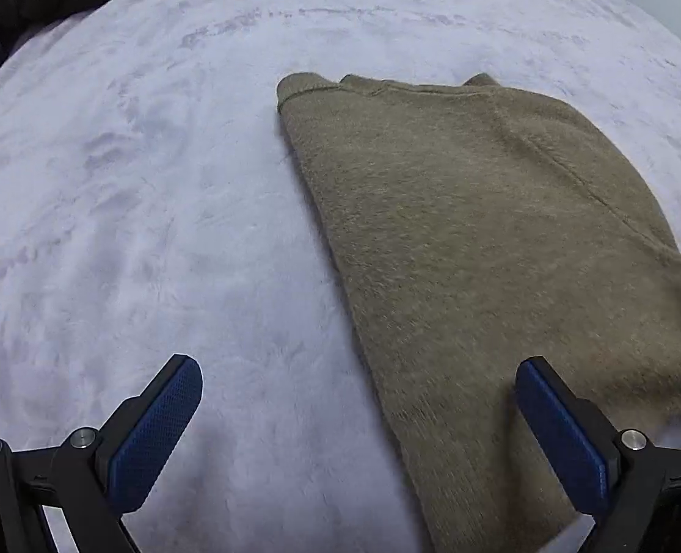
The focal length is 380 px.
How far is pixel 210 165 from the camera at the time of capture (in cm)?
22.2

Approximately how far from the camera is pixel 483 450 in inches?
4.40

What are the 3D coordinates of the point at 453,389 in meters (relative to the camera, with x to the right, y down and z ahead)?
(0.040, 0.041, 0.126)

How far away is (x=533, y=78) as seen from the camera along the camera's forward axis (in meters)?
0.30

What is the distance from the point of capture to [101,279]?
17.8 centimetres

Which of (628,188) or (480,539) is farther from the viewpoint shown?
(628,188)

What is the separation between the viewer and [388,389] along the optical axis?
135 millimetres

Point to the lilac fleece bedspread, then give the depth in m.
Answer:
(120,174), 0.217 m

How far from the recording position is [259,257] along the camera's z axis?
0.19 m

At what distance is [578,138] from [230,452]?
10.51 inches

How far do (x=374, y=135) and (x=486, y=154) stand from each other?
0.214ft

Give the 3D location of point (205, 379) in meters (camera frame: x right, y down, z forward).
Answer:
(-0.060, 0.047, 0.157)

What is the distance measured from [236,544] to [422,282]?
13.6 centimetres

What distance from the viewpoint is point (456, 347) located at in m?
0.13

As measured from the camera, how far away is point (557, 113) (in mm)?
218

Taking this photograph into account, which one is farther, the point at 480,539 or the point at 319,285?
the point at 319,285

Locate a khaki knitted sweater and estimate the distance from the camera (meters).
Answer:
(481, 210), 0.165 meters

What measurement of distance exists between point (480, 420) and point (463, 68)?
1.020 ft
